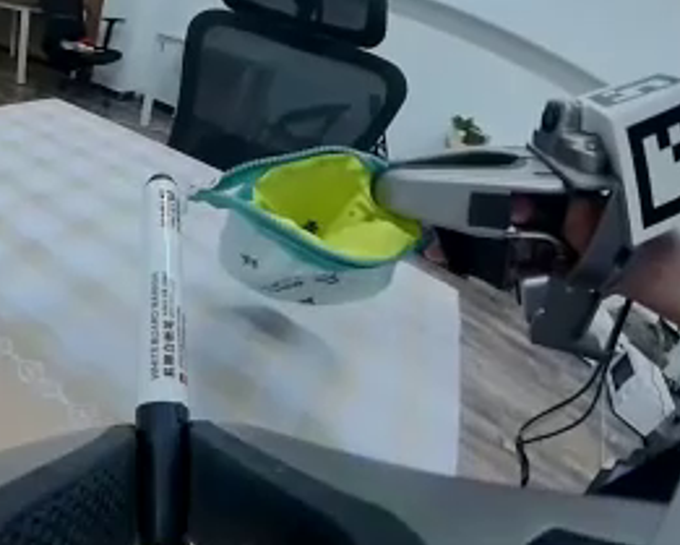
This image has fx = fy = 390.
more distant: the pouch seen at [319, 217] or pixel [472, 452] - pixel [472, 452]
more distant: pixel [337, 136] or pixel [136, 183] - pixel [337, 136]
more distant: pixel [324, 410] or pixel [63, 16] - pixel [63, 16]
more distant: pixel [178, 376] or pixel [69, 269] - pixel [69, 269]
dist pixel [472, 452] to the pouch seen at [319, 217] - 160cm
Distance (pixel [69, 269], pixel [63, 16]) - 340cm
